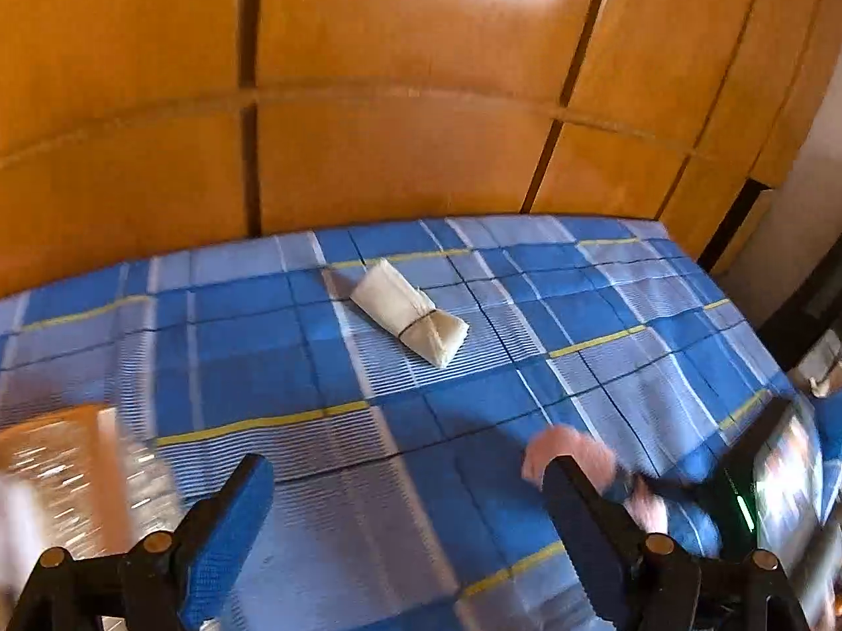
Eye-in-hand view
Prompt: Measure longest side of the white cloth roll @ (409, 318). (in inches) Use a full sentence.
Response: In the real world, the longest dimension of the white cloth roll @ (409, 318) is about 4.2 inches.

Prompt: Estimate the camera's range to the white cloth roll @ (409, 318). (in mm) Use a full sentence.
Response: The estimated depth of the white cloth roll @ (409, 318) from the camera is 351 millimeters.

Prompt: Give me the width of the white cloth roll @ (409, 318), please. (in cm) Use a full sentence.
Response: A gripper closing on the white cloth roll @ (409, 318) needs an opening of about 4.8 centimeters.

